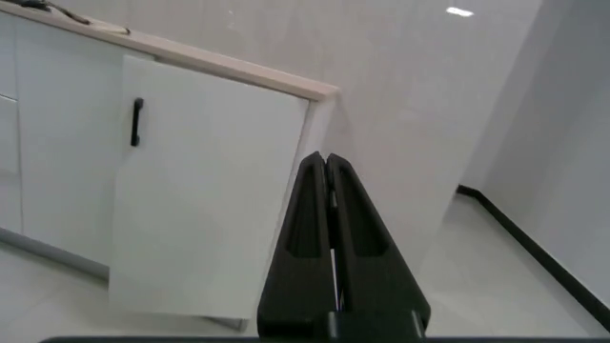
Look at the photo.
Quick one: depth of the surface at (118, 169), in metres? Roughly is fine.
0.84 m
Distance between the surface at (301, 16) and the surface at (583, 242) please
Give it in metres. Roughly is fine.
1.84 m
Estimate the distance between the camera and the surface at (301, 16). Give it in metres. Roughly is fine.
1.20 m
Distance of the surface at (509, 292) relative to the surface at (513, 14), in metres? Roughly is fine.
1.21 m
Between the surface at (484, 171) and the surface at (513, 14), which is nearer the lens?
the surface at (513, 14)
Can you tell me which is farther away, the surface at (172, 201) or the surface at (583, 242)?
the surface at (583, 242)
camera to the surface at (509, 292) distance pls
Give it in metres. Roughly is fine.
1.48 m
How much distance lies between the surface at (484, 171) and the surface at (118, 169), point to point, in metres? Roughly is fine.
2.53 m
